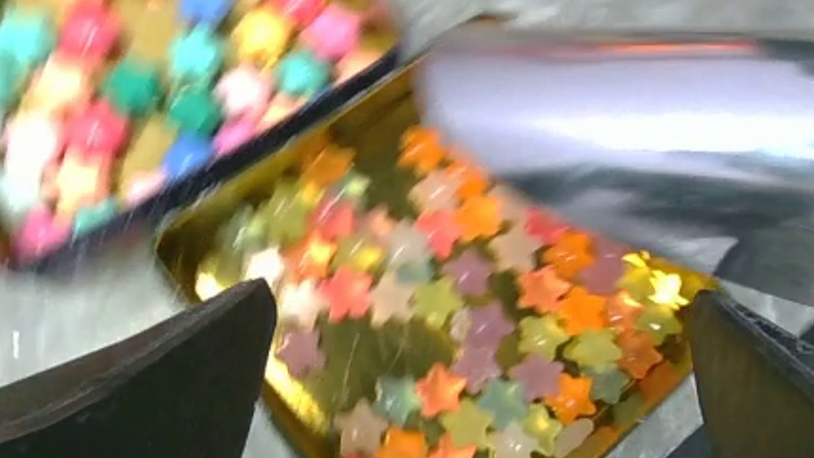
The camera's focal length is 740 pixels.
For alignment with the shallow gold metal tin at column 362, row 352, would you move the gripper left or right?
left
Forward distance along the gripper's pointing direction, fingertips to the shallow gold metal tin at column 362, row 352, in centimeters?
7.2
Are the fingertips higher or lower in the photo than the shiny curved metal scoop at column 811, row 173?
lower
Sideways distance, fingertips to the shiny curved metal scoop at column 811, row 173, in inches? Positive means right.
2.3
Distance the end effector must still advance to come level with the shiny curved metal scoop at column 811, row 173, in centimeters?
0.8
